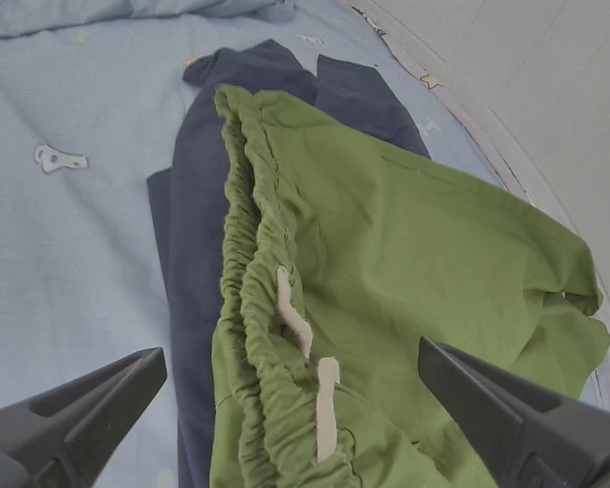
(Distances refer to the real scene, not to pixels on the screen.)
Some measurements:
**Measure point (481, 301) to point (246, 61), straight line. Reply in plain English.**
The real-world distance between point (481, 301) and point (246, 61) is approximately 30.4 cm.

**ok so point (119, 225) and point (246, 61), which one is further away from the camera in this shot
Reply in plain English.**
Ranking point (119, 225) and point (246, 61) by depth, the farther comes out as point (246, 61).

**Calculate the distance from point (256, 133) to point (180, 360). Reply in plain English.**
As the crow flies, point (256, 133) to point (180, 360) is 13.6 cm.

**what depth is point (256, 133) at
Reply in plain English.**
Along the camera's viewing axis, point (256, 133) is 15.0 cm out.

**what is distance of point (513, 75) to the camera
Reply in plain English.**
The photo places point (513, 75) at a depth of 31.1 cm.

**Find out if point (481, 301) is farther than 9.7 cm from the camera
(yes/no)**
Yes

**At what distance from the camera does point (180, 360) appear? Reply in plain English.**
The scene depth at point (180, 360) is 13.6 cm.

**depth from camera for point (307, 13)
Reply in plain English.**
Seen from the camera, point (307, 13) lies at a depth of 45.6 cm.

